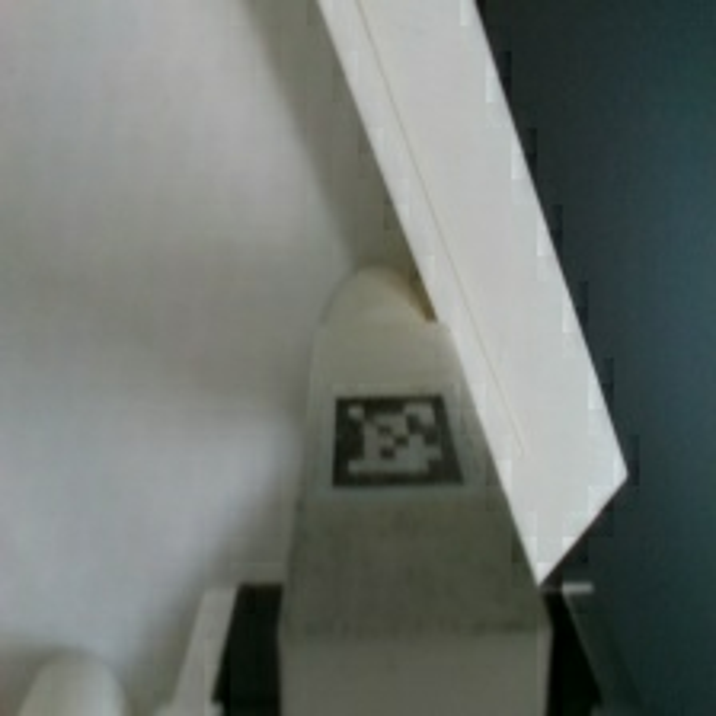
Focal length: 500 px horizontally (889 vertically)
- Quick sanity check: point <618, 509> more than 6 cm out from the camera? Reply YES or NO.
- YES
- closer to camera: point <429, 126> or point <225, 225>?
- point <429, 126>
- What distance separates point <381, 49> from point <116, 535>? Round it.
- 11 cm
- Say the depth of point <36, 279>. Round it.
- 14 cm
- Can you tell how far point <68, 298> is from the camera? Round it.
- 14 cm
